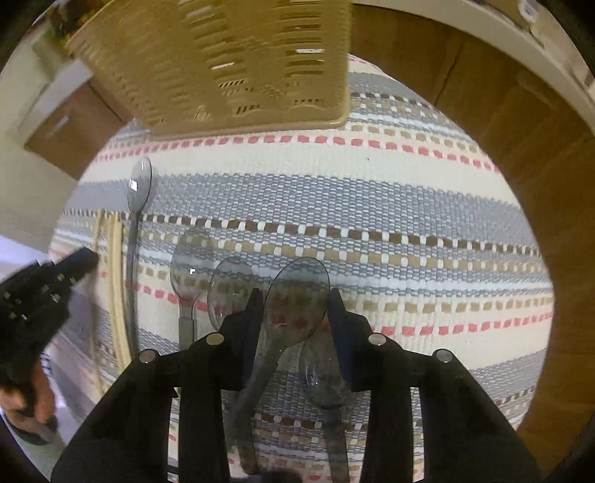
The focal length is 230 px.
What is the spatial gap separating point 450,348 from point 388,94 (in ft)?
0.678

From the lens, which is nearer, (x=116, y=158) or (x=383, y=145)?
(x=383, y=145)

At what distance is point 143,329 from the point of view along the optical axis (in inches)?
5.45

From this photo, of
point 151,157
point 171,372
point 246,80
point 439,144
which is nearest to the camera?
point 171,372

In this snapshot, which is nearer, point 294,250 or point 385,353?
point 385,353

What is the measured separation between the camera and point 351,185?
0.474ft

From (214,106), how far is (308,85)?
7.0 centimetres

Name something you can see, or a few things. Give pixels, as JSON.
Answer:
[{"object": "clear grey spoon", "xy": [298, 297]}]

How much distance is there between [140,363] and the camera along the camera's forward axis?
0.060m

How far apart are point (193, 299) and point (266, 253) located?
59 mm

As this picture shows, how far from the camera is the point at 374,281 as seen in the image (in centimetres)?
12.9

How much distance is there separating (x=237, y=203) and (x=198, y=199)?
0.107ft

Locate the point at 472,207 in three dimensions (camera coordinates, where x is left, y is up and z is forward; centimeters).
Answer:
(-12.9, 2.5, 13.0)

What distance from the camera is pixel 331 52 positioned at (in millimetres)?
94

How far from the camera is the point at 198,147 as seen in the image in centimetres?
16.9

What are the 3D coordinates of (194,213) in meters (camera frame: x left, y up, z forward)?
(0.074, 0.020, 0.154)

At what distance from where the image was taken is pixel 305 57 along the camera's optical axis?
98 millimetres

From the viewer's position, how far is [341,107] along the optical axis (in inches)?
5.57
